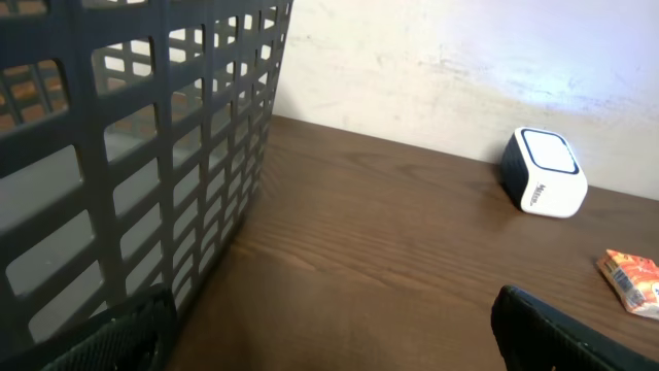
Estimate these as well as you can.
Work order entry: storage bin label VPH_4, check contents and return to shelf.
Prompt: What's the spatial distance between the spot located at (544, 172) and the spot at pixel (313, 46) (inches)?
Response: 15.8 inches

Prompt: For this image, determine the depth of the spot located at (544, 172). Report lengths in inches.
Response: 17.8 inches

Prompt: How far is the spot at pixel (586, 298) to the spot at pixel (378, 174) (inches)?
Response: 11.3 inches

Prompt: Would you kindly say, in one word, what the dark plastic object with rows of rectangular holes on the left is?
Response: Basket

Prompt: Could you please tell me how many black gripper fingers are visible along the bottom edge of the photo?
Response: There are two black gripper fingers visible.

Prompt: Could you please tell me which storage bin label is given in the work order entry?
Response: The storage bin label given is VPH_4.

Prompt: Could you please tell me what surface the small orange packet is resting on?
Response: The small orange packet is resting on the brown wooden table.

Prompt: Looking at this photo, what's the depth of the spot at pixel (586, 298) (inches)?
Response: 14.0 inches

